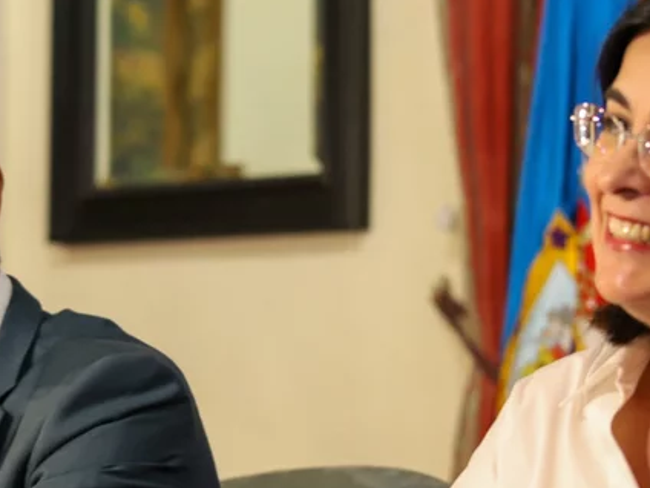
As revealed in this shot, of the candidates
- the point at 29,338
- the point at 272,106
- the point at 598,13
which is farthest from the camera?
the point at 272,106

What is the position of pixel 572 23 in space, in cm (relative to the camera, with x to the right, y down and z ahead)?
(45, -40, 340)

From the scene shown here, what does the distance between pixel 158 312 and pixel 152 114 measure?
449mm

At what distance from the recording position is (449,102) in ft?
12.5

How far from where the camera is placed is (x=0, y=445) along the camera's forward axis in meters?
2.27

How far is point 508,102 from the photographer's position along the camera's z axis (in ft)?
11.8

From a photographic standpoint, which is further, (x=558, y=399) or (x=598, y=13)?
(x=598, y=13)

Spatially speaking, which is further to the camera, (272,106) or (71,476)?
(272,106)

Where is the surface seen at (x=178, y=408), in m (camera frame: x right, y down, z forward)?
(-0.18, 0.21, 2.29)

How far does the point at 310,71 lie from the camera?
13.0 ft

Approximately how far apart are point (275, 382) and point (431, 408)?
42 centimetres

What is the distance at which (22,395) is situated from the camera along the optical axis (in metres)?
2.31

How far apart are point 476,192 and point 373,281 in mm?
351

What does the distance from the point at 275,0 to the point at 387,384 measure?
866 mm

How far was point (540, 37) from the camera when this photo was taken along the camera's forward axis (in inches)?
135

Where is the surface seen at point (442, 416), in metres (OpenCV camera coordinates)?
(0.24, 0.35, 3.77)

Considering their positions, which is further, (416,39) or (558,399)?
(416,39)

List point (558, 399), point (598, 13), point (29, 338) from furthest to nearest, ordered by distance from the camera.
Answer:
point (598, 13), point (29, 338), point (558, 399)

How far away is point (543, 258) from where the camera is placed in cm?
340

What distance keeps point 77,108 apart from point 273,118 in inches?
21.8

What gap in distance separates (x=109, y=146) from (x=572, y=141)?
1279mm

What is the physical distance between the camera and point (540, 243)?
3.40m

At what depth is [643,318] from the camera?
5.97ft
